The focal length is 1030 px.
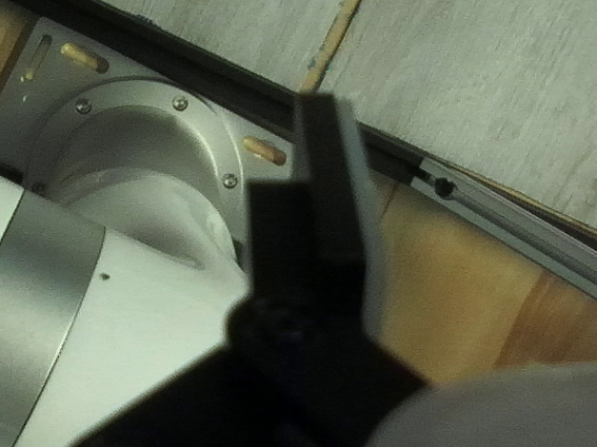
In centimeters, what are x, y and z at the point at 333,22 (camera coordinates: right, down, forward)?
(2.0, -11.8, 59.6)

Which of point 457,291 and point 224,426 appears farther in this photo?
point 457,291

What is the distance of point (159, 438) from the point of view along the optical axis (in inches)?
3.93

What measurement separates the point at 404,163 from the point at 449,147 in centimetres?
3.4

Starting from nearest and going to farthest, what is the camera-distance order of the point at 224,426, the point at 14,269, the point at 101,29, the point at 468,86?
the point at 224,426, the point at 14,269, the point at 101,29, the point at 468,86

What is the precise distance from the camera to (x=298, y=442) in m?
0.100

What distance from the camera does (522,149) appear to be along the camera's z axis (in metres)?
0.633

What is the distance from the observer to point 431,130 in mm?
622

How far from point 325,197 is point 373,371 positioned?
26 mm

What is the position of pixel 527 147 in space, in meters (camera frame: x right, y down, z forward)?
(0.138, -0.047, 0.632)

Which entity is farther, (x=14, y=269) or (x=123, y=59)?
(x=123, y=59)

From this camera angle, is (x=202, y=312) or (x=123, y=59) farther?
(x=123, y=59)

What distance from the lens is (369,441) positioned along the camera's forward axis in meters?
0.086

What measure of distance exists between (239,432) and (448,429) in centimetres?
2.9

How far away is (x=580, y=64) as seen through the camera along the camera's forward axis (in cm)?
62.1

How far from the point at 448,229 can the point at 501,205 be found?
0.157ft

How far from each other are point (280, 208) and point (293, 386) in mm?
35

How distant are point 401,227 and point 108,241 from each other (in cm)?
32.8

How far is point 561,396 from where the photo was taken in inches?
3.19

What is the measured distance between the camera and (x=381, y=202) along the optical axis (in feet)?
2.061

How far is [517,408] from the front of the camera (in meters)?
0.080

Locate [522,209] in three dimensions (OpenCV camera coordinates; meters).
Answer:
(0.126, -0.009, 0.594)

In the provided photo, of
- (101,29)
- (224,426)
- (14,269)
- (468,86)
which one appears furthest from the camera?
(468,86)
